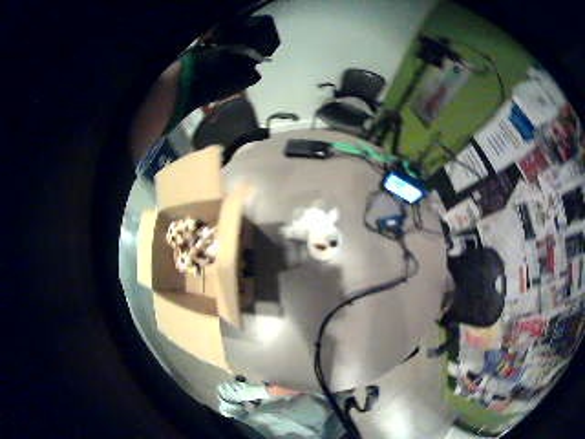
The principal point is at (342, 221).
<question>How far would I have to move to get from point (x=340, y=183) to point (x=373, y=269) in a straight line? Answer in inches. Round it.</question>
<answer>10 inches.</answer>
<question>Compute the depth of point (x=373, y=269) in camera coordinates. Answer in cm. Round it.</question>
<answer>38 centimetres.</answer>
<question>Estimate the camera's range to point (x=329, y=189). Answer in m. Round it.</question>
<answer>0.43 metres.</answer>
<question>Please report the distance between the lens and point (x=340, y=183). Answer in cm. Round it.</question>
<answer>44 centimetres.</answer>
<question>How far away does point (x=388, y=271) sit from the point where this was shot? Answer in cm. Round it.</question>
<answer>38 centimetres.</answer>
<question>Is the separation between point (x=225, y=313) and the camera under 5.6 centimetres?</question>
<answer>No.</answer>
